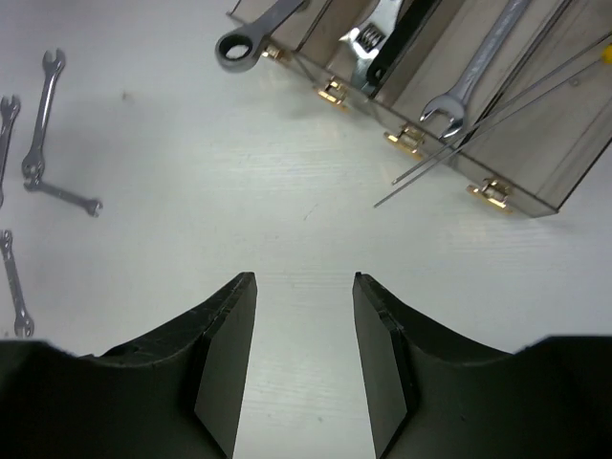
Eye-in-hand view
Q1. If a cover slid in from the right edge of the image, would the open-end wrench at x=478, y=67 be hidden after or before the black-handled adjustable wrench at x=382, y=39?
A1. before

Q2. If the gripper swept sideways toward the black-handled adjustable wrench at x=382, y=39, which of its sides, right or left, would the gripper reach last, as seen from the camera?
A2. right

